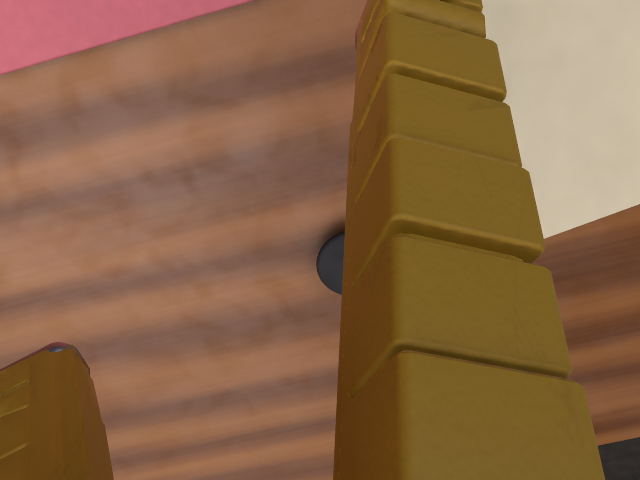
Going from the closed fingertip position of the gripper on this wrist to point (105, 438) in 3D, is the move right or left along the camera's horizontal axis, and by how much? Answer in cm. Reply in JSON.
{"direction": "left", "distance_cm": 4.5}

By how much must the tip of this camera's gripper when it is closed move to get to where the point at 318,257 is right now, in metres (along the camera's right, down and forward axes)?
(0.002, -0.005, 0.174)

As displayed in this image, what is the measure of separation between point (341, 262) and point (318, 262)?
1.3cm

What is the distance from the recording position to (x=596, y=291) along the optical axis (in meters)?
0.349

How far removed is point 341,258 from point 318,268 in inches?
0.57

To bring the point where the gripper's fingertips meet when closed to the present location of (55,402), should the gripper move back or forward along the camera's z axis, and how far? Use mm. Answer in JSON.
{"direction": "back", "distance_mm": 20}

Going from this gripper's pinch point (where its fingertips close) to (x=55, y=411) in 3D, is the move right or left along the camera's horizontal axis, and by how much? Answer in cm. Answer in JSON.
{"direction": "left", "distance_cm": 5.3}

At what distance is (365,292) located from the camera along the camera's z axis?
5.8 cm

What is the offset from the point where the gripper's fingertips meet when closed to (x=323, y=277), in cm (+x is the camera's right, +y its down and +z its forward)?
(0.5, 0.6, 17.9)

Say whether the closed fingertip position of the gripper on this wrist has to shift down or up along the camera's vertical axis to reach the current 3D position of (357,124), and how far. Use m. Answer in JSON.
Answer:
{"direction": "up", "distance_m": 0.031}

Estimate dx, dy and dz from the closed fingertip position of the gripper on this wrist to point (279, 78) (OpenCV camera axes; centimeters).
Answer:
(-1.7, -9.4, 13.5)

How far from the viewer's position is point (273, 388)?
379 millimetres

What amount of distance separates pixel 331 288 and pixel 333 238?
0.032 metres

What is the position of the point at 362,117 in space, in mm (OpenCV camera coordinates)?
(6, -17, 79)

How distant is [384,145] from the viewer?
6.4 cm

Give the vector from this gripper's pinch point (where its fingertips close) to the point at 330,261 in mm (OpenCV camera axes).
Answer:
(8, -3, 174)

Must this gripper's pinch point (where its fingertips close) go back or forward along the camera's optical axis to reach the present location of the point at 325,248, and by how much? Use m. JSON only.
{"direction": "forward", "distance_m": 0.170}

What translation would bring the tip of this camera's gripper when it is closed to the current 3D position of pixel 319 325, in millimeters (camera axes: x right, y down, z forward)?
(2, 39, 213)

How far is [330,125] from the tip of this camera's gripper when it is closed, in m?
0.165

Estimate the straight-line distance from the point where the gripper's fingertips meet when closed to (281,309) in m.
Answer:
0.209
